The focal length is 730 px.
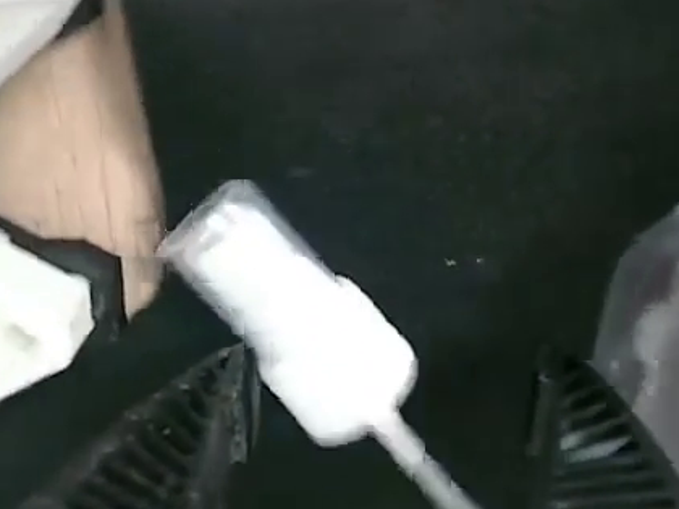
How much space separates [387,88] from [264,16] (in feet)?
0.071

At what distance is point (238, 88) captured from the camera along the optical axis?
0.375ft

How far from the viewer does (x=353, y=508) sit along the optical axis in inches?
5.70

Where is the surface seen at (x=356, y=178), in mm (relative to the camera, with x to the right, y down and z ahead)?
(3, -12, 120)

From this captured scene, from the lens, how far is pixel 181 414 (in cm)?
11.0

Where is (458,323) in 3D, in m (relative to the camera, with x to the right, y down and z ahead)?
(0.021, 0.012, 0.130)

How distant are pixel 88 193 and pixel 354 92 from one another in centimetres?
4.7

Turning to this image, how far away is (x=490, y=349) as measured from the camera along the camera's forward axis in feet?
0.433

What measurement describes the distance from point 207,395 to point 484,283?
50 millimetres

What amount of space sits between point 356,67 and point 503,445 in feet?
0.248

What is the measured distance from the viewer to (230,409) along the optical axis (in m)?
0.115

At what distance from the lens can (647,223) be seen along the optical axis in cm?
12.4

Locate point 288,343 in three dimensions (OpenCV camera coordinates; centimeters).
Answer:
(-0.9, 1.5, 12.4)

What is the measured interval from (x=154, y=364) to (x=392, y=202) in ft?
0.171

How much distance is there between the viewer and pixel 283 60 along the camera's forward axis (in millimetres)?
113

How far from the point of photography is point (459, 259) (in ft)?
0.412

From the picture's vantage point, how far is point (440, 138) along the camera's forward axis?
0.388 feet

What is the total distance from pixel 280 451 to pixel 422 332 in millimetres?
37
